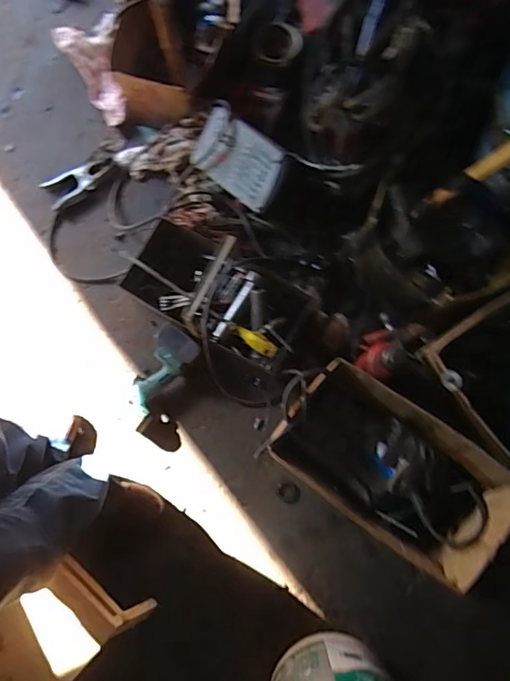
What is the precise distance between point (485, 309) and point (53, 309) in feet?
3.192

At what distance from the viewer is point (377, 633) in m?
0.970

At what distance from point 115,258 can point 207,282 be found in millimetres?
366

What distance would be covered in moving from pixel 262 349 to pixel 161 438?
321 millimetres

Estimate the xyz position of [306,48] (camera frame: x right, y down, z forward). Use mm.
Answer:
(116, -661, 1040)

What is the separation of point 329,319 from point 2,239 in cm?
87.0

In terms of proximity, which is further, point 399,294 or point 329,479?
point 399,294

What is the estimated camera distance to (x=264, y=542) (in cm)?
100.4

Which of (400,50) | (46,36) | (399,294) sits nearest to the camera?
(400,50)

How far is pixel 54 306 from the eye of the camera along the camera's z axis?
1.146m

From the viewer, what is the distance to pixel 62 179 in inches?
47.27

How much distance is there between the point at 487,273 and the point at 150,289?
0.728m

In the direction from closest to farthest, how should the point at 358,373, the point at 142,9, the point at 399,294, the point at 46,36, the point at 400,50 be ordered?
the point at 400,50 < the point at 358,373 < the point at 399,294 < the point at 142,9 < the point at 46,36

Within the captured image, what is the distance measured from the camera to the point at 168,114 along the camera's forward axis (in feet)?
3.755

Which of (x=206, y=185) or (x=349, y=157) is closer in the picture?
(x=349, y=157)

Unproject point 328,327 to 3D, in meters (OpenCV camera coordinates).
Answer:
(0.164, -0.029, 1.024)

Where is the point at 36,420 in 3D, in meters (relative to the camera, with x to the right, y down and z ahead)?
(-0.498, 0.182, 1.045)

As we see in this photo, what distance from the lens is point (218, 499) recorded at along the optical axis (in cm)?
102.4

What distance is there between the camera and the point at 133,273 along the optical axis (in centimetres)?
102.5

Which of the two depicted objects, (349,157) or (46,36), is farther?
(46,36)

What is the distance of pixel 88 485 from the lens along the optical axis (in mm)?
853

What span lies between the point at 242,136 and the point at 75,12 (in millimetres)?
739

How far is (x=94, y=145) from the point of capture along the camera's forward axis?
124.4 centimetres
